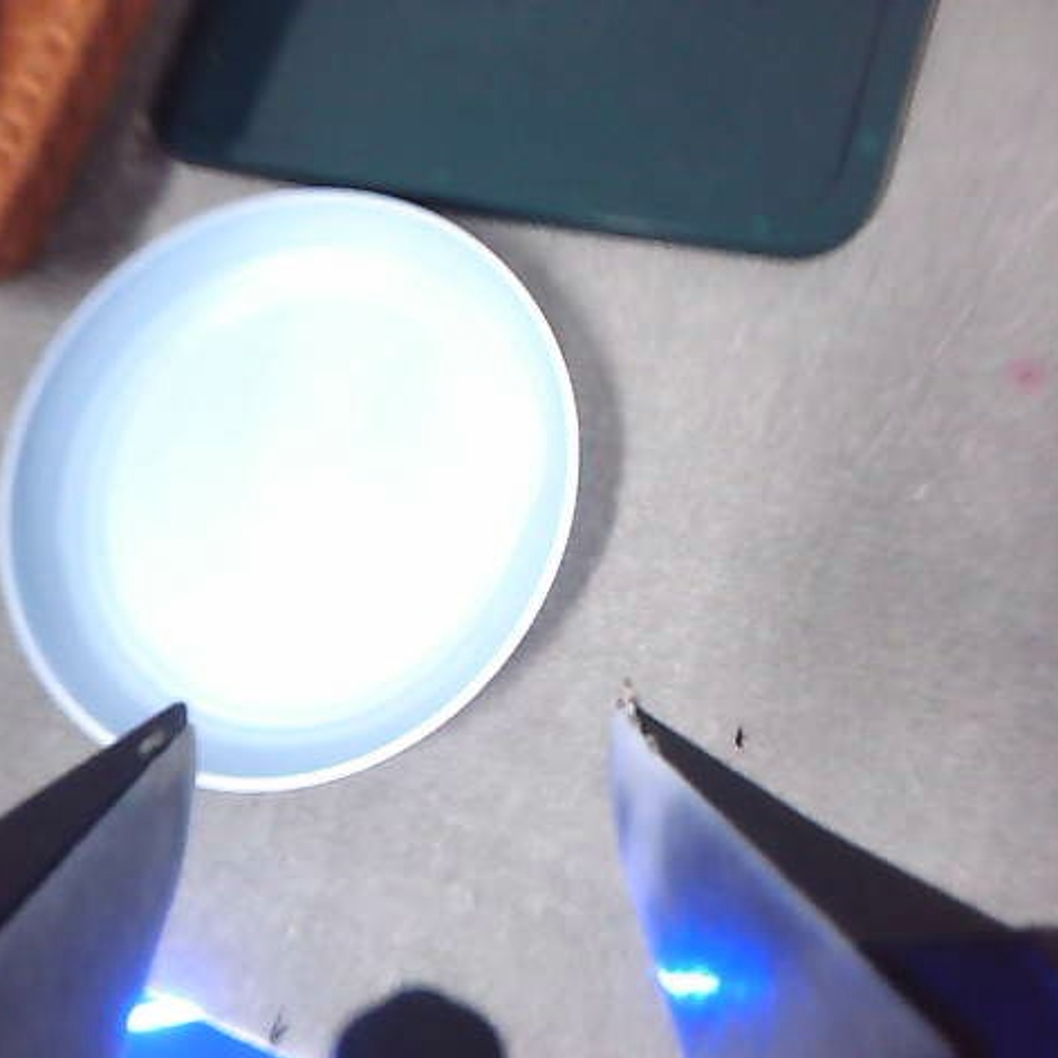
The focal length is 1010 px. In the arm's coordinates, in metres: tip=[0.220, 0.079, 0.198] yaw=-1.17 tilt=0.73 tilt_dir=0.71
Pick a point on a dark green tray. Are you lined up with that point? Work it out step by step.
Dark green tray: at (568, 101)
Where the gripper would land if it went straight down: (567, 830)
Error right in the image ≈ 0.012 m
Error up in the image ≈ 0.241 m
Image right, in the arm's axes = (cos(yaw), sin(yaw)) = (cos(-1.17), sin(-1.17)) = (0.390, -0.921)
Image up, in the arm's axes = (-sin(yaw), cos(yaw)) = (0.921, 0.390)
Move = error right × image right + error up × image up = 0.012 × (0.390, -0.921) + 0.241 × (0.921, 0.390) = (0.227, 0.083) m
Target = tip + move = (0.220, 0.079) + (0.227, 0.083) = (0.447, 0.162) m
Length of the move = √(0.227² + 0.083²) = 0.242 m
Lined up (within 0.02 m)? 0.242 ≥ 0.02, so no
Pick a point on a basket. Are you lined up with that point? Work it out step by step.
Basket: at (39, 158)
Where the gripper would land if it went straight down: (567, 830)
Error right in the image ≈ -0.173 m
Error up in the image ≈ 0.230 m
Image right, in the arm's axes = (cos(yaw), sin(yaw)) = (cos(-1.17), sin(-1.17)) = (0.390, -0.921)
Image up, in the arm's axes = (-sin(yaw), cos(yaw)) = (0.921, 0.390)
Move = error right × image right + error up × image up = -0.173 × (0.390, -0.921) + 0.230 × (0.921, 0.390) = (0.144, 0.249) m
Target = tip + move = (0.220, 0.079) + (0.144, 0.249) = (0.364, 0.328) m
Length of the move = √(0.144² + 0.249²) = 0.288 m
Lined up (within 0.02 m)? 0.288 ≥ 0.02, so no
